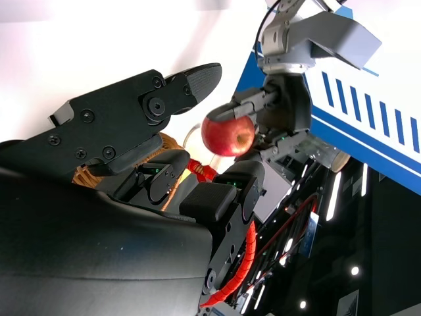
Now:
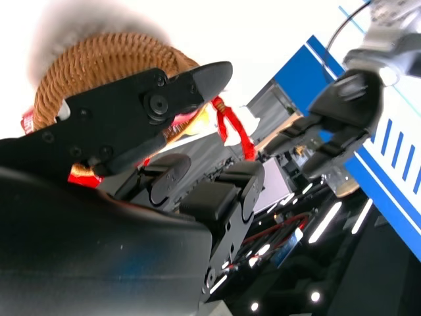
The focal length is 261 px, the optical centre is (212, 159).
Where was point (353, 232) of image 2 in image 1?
[363, 194]
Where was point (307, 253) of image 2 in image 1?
[330, 231]
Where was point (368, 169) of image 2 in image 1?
[352, 138]
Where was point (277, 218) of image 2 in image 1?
[289, 210]
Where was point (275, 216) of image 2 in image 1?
[286, 208]
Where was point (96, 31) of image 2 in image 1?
hidden
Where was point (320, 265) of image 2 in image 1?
[347, 238]
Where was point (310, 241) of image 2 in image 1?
[327, 219]
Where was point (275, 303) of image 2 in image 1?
[321, 293]
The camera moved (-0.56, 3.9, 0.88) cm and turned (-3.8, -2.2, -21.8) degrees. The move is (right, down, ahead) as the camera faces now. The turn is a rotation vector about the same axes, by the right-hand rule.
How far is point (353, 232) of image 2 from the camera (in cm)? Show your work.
Same point in image 1: (363, 194)
Lens distortion: small
Without the rotation = (363, 194) rotated by (3.8, 2.2, 21.8) degrees = (353, 233)
Parallax in y = 233 - 232 = 1 px, too small to triangulate
Depth: about 418.1 cm
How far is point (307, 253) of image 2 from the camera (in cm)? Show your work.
Same point in image 1: (330, 231)
Lens distortion: small
Without the rotation = (330, 231) rotated by (3.8, 2.2, 21.8) degrees = (307, 254)
Parallax in y = 254 - 253 = 1 px, too small to triangulate
Depth: about 444.3 cm
